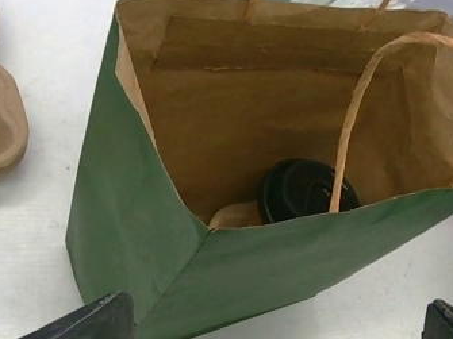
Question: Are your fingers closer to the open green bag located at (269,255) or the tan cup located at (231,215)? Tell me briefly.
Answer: The open green bag is the closer one.

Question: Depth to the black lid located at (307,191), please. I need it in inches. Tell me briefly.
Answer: Close to 16.0 inches.

